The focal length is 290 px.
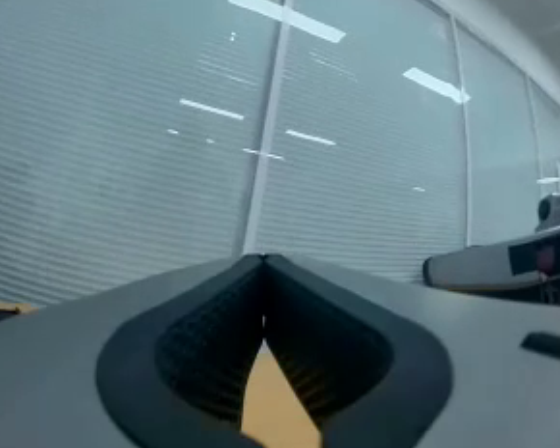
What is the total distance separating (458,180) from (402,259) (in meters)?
0.521

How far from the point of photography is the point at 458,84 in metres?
1.320

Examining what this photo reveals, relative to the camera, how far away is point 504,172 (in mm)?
1537

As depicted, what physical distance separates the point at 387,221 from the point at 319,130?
44.1 centimetres

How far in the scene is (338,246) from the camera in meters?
1.029

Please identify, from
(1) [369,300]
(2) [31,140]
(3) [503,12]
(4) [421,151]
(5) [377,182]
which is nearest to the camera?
(1) [369,300]

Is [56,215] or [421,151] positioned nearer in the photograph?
[56,215]

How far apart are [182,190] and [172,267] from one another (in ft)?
0.702

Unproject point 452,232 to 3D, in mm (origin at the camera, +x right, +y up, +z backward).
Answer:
(795, -79, -1303)

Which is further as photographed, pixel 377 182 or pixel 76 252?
pixel 377 182

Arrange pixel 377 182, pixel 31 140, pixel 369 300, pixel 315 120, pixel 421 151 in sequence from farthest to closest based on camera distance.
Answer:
pixel 421 151 → pixel 377 182 → pixel 315 120 → pixel 31 140 → pixel 369 300

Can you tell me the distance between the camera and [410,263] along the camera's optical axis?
1.186 m

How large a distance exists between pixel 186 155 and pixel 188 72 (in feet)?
0.842

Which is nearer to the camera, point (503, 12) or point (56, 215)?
point (56, 215)

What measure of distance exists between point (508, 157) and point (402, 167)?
3.391ft

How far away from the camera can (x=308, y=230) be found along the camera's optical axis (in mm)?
971

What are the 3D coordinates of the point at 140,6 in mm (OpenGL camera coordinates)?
(-441, 640, -663)

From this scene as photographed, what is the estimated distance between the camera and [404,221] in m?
1.157

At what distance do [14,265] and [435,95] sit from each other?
5.656ft

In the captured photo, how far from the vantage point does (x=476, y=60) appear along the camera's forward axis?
1430mm

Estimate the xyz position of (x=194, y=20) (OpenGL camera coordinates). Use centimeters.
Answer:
(-27.7, 62.9, -74.0)

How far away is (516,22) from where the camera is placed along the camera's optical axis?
72.59 inches

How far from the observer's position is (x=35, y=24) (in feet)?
1.782
